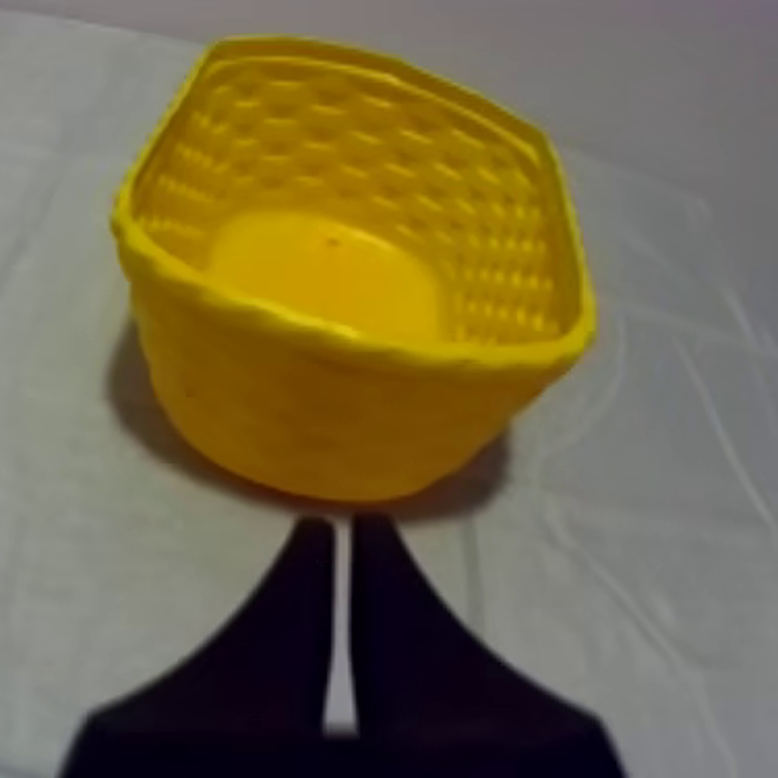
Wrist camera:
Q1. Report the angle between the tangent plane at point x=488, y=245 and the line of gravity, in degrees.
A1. 17

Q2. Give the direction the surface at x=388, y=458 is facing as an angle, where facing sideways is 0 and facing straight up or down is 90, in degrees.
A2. 7

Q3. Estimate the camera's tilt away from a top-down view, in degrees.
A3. 46

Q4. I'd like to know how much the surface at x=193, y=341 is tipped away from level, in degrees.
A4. 81

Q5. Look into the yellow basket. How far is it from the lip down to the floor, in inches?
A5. 4

